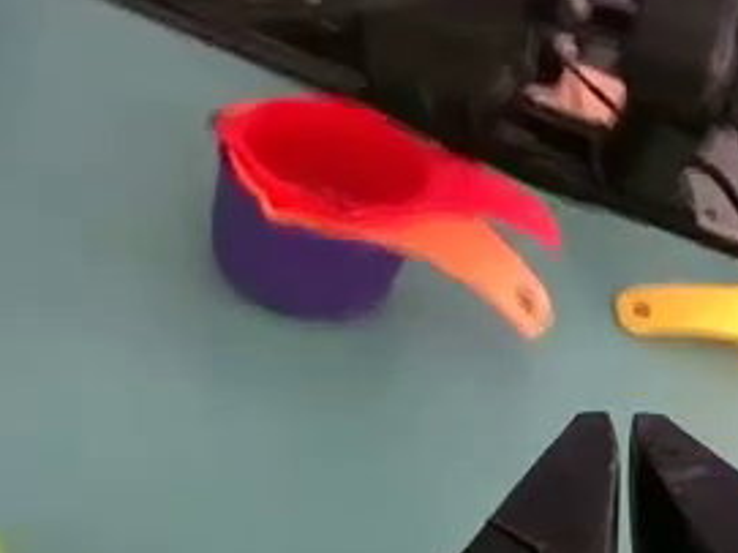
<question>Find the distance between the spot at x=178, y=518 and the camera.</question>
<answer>Roughly 30.1 cm from the viewpoint.</answer>
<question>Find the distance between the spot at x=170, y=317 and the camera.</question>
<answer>Roughly 36.2 cm from the viewpoint.</answer>
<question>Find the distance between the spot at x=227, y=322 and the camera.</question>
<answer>Roughly 36.8 cm from the viewpoint.</answer>
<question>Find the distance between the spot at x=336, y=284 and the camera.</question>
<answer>Roughly 36.6 cm from the viewpoint.</answer>
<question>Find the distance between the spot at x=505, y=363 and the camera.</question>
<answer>Roughly 38.9 cm from the viewpoint.</answer>
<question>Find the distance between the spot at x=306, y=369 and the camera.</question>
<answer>Roughly 36.0 cm from the viewpoint.</answer>
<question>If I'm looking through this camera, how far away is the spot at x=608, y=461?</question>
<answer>About 8.6 cm from the camera.</answer>
